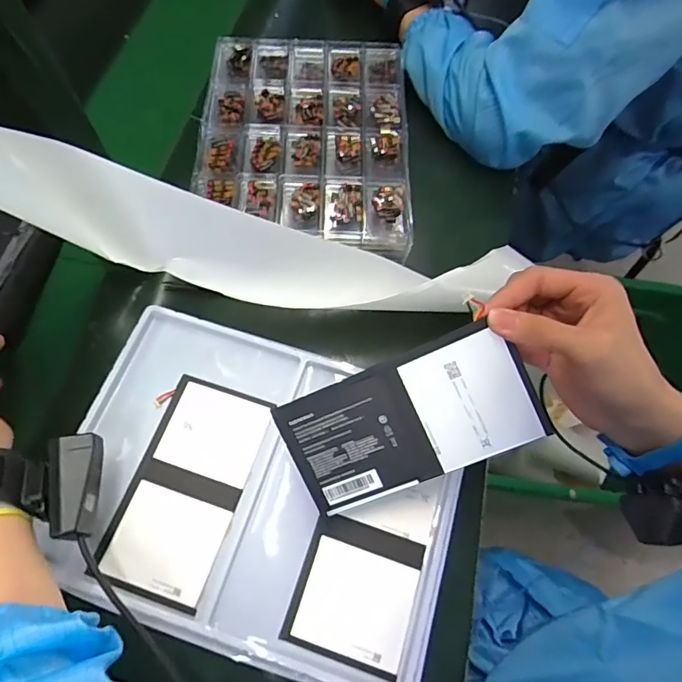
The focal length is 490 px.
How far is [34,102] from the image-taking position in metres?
0.292

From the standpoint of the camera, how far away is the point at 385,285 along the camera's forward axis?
0.426m

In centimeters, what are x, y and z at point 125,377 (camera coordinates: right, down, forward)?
(-19.4, 3.3, 43.8)

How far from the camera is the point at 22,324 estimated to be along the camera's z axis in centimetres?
46.1

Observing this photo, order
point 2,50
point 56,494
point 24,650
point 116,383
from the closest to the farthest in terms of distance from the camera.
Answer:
1. point 24,650
2. point 2,50
3. point 56,494
4. point 116,383

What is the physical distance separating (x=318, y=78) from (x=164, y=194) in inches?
10.86

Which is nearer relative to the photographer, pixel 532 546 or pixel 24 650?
pixel 24 650

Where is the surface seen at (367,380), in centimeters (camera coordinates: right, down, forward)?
(1.8, 2.7, 33.7)

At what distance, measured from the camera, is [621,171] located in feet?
2.177

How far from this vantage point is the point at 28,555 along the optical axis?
305 millimetres

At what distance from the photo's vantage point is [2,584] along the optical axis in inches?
11.00

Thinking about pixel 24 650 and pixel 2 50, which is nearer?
pixel 24 650

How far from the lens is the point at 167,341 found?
45.7cm

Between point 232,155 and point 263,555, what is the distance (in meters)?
0.368

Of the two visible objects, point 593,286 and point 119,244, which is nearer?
point 593,286

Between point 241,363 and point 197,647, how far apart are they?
228 millimetres

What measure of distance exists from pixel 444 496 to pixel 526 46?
42.1 cm

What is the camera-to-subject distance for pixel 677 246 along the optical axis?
1.232 meters

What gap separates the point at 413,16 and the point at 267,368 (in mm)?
450

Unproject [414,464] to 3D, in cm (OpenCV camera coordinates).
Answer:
(5.2, 8.6, 34.1)

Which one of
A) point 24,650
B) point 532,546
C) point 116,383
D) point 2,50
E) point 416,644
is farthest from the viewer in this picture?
point 532,546

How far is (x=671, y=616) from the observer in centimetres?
28.0

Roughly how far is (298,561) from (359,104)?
0.446 m
